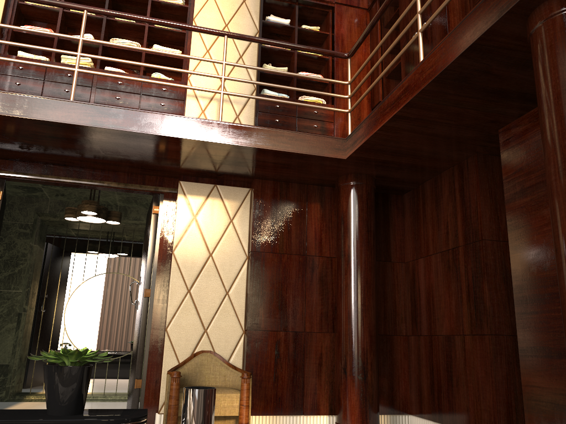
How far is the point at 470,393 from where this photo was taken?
3.20m

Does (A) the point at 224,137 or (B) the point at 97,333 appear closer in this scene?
(A) the point at 224,137

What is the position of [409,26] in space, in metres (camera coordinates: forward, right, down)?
(2.89, 0.75, -1.09)

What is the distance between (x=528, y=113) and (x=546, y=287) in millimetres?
880

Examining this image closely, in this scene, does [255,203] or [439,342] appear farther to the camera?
[255,203]

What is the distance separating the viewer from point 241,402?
3.21 meters

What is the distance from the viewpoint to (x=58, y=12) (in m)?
4.24

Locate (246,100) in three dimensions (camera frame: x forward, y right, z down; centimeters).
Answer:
(430, -32, -98)

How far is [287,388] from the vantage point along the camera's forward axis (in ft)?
12.1

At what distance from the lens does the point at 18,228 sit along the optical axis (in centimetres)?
505

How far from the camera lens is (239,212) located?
13.2 feet

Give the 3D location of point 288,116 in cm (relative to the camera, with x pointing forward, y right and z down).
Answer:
(444, 5, -86)

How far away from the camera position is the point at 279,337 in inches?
149

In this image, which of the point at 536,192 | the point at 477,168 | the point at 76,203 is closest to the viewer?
the point at 536,192

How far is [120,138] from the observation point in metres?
3.33

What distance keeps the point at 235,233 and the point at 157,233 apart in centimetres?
63

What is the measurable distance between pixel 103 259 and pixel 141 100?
7.14 ft

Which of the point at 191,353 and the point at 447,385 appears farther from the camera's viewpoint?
the point at 191,353

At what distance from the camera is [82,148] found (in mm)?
3511

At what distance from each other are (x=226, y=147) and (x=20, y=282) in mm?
2947

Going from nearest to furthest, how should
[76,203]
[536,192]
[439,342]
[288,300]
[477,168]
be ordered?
[536,192] < [477,168] < [439,342] < [288,300] < [76,203]

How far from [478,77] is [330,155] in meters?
1.29

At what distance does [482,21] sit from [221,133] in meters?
1.81
